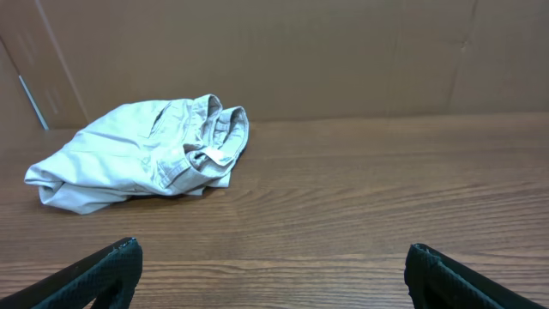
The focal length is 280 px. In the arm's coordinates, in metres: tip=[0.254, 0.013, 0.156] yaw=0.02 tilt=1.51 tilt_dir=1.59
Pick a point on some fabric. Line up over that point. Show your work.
Fabric: pixel (180, 133)
Going straight down, the gripper lands: below the image
Gap right in the image ≈ -0.162 m
Gap up in the image ≈ 0.357 m
Image right, in the arm's axes = (cos(yaw), sin(yaw)) = (cos(0.02), sin(0.02)) = (1.000, 0.020)
Image up, in the arm's axes = (-sin(yaw), cos(yaw)) = (-0.020, 1.000)
Move = gap right * image right + gap up * image up = -0.162 * (1.000, 0.020) + 0.357 * (-0.020, 1.000) = (-0.169, 0.354) m
Goal = tip + move = (0.254, 0.013) + (-0.169, 0.354) = (0.085, 0.367) m
Length of the move = sqrt((-0.169)^2 + 0.354^2) = 0.392 m
Lined up before the move (within 0.02 m)? 0.392 >= 0.02, so no
